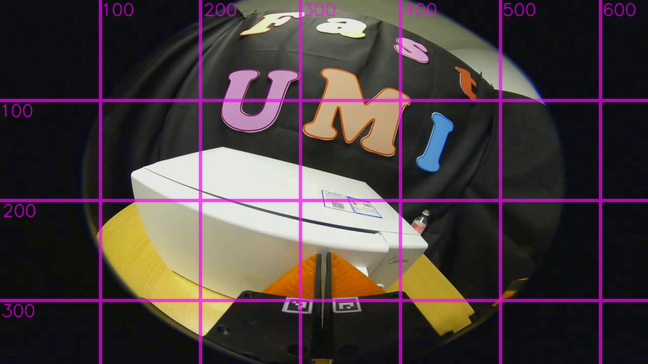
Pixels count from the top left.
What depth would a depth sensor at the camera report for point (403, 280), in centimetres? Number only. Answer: 33.1
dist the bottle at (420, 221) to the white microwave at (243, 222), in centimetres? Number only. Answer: 56.1
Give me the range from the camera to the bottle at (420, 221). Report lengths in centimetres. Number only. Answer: 48.4
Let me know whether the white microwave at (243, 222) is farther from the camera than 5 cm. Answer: yes
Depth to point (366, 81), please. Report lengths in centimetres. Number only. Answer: 44.5
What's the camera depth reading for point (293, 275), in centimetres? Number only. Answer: 9.6
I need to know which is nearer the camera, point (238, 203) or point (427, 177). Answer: point (238, 203)
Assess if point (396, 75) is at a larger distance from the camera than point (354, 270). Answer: yes
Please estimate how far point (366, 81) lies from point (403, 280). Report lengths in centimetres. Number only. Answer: 72.4
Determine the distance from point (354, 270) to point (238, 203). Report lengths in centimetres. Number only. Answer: 11.8
